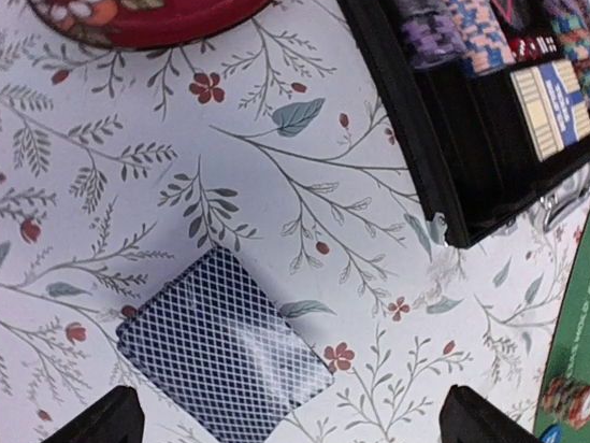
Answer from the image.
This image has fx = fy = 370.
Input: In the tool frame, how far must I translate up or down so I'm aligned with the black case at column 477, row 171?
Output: 29 mm up
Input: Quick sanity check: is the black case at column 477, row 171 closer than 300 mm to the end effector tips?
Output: yes
